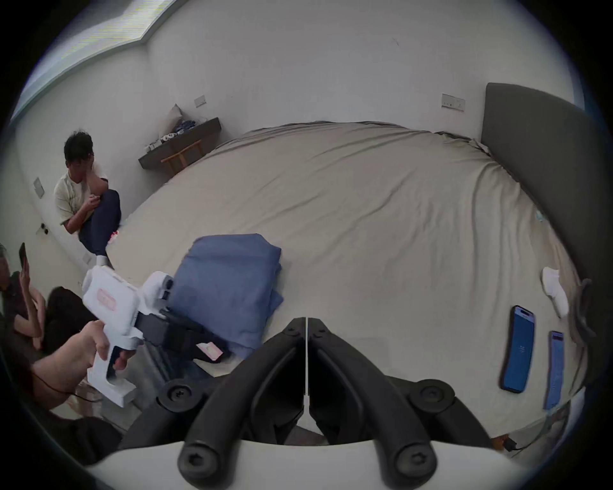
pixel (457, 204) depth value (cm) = 36.5
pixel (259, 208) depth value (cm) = 46.5
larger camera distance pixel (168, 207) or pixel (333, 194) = pixel (168, 207)
